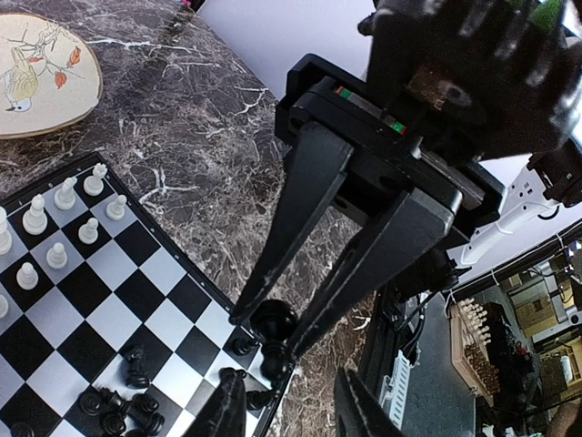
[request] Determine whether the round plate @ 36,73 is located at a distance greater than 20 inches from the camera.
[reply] No.
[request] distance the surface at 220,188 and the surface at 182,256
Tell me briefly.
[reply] Roughly 5.0 inches in a straight line.
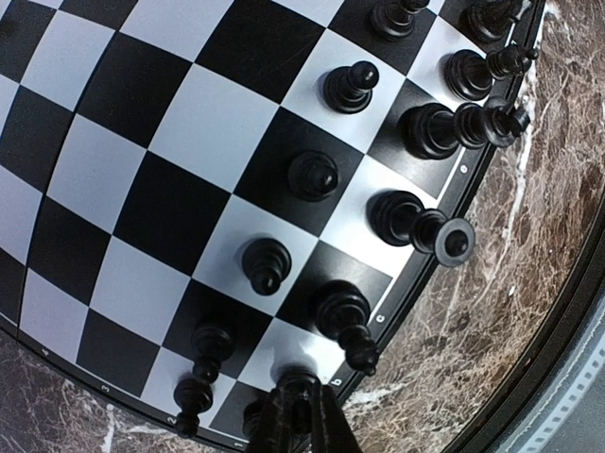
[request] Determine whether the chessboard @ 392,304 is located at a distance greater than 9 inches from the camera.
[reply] No.
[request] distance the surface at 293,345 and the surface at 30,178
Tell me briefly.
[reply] Roughly 4.6 inches in a straight line.
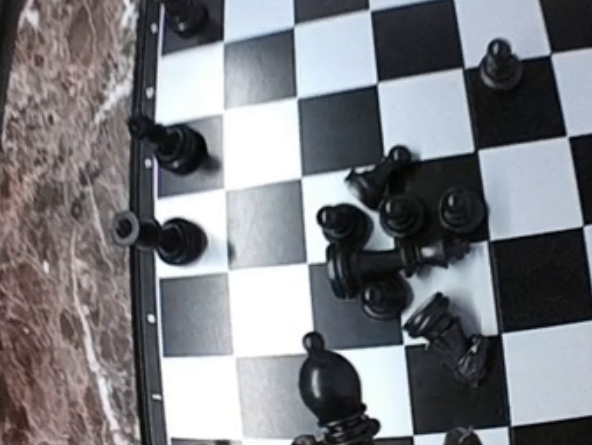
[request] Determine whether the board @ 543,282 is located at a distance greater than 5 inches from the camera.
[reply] Yes.
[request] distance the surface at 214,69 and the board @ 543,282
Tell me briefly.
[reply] Roughly 6.0 inches in a straight line.
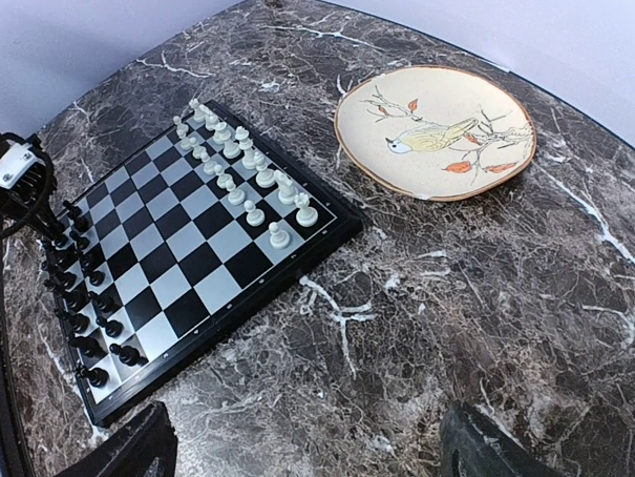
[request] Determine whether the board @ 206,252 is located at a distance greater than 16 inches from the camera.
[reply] No.
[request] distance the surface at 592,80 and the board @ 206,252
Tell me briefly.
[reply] Roughly 18.7 inches in a straight line.
